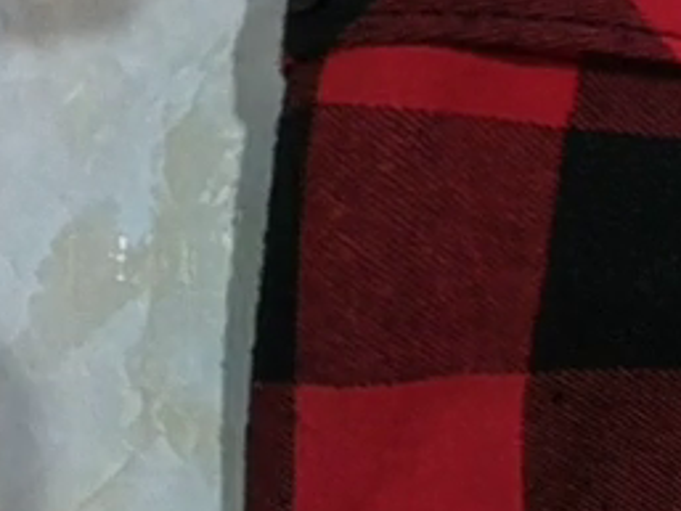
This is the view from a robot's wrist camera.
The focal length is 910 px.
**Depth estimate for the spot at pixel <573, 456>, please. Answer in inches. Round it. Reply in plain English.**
The range from the camera to the spot at pixel <573, 456> is 5 in.

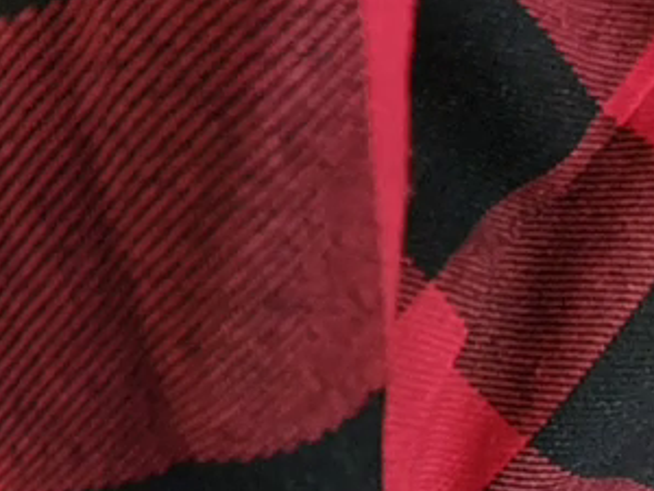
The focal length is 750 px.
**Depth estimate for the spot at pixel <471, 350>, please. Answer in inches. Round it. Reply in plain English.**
The range from the camera to the spot at pixel <471, 350> is 4 in.

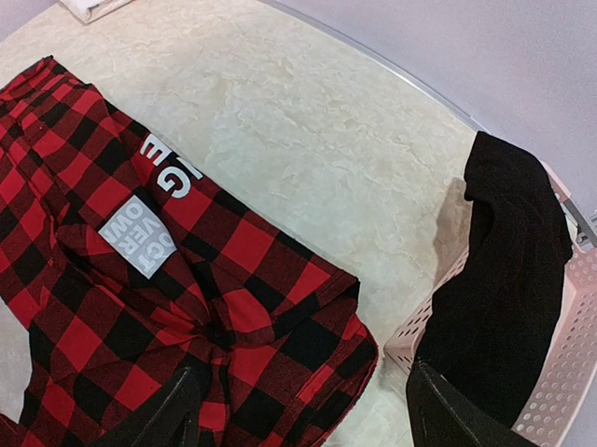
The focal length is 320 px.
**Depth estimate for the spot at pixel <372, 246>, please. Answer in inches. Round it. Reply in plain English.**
The range from the camera to the spot at pixel <372, 246> is 13 in.

